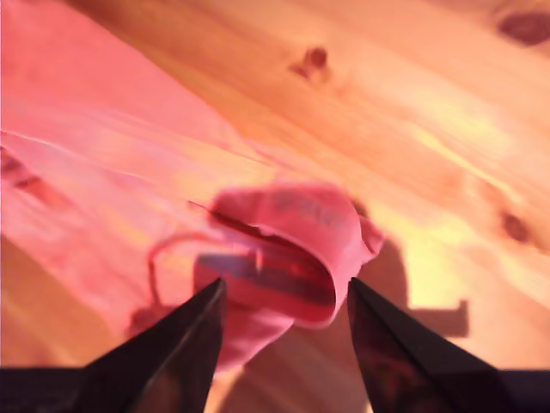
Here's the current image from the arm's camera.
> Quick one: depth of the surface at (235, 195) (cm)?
25.6 cm.
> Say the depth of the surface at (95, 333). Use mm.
246 mm, roughly.
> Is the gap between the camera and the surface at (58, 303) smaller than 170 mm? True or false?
false
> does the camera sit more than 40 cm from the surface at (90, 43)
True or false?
false
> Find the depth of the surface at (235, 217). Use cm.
Roughly 25.1 cm from the viewpoint.
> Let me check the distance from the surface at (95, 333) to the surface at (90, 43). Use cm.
Looks like 21.5 cm.
